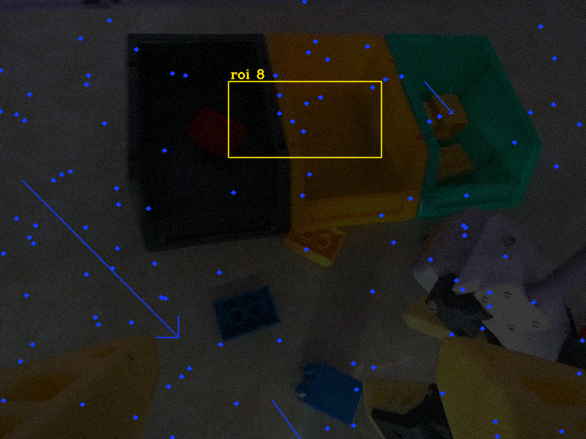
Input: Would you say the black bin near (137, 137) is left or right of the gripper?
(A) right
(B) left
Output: B
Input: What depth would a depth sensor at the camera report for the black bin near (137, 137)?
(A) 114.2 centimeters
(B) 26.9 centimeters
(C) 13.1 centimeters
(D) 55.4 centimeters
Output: B
